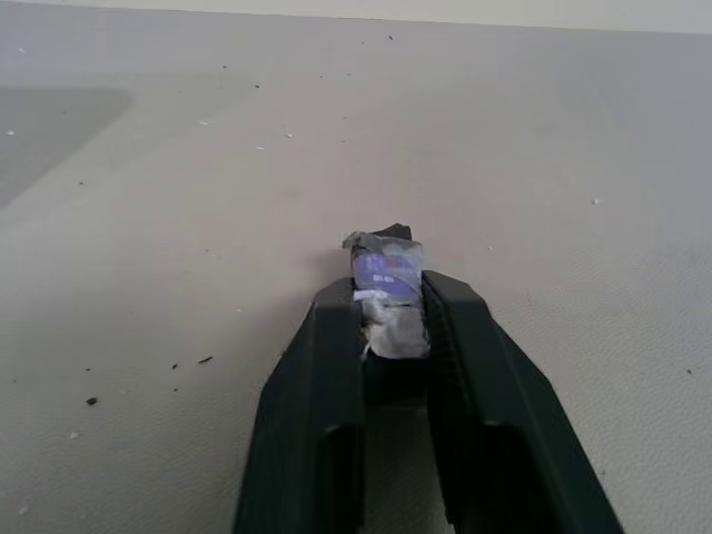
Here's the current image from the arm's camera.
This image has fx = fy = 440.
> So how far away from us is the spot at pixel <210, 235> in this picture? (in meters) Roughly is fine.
It's about 0.13 meters away.
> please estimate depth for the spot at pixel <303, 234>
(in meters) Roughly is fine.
Close to 0.13 meters.
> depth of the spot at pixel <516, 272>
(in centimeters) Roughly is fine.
It's about 12 centimeters away.
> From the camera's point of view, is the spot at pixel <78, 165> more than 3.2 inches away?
yes
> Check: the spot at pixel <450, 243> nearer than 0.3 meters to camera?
yes
